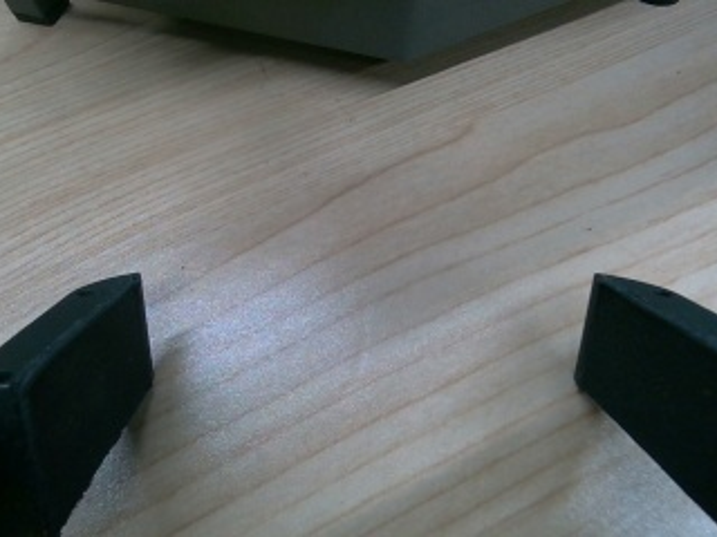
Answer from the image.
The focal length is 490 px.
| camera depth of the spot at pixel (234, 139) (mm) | 173 |
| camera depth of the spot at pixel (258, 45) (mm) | 202 |
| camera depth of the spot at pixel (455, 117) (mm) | 181 |
